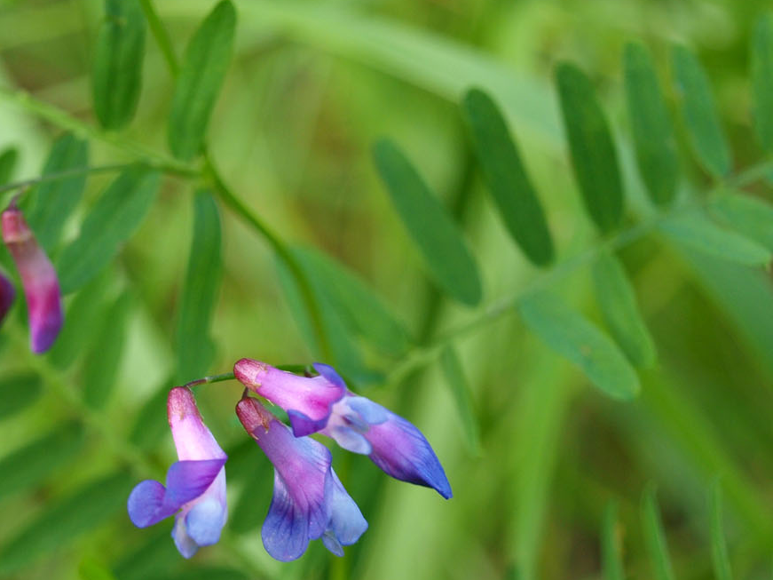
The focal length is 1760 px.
gripper aperture needed for the pink tipped bud @ (34, 279)?
0.3 cm
Measure how far the green leaflet @ (201, 290) and the flower cluster @ (288, 457) are from each other.
3.7 cm
What is the longest measurement of the drooping flower @ (348, 420)?
1.9 cm
What size is the green leaflet @ (201, 290) along its longest edge?
1.8 cm
How much jaw opening does the green leaflet @ (201, 290) require?
0.3 cm
What is the distance between the camera and the flower cluster @ (288, 457)?
13.9 cm
How far apart, point to point, are the drooping flower @ (348, 420) and the pink tipped bud @ (34, 279)?
3.5 cm
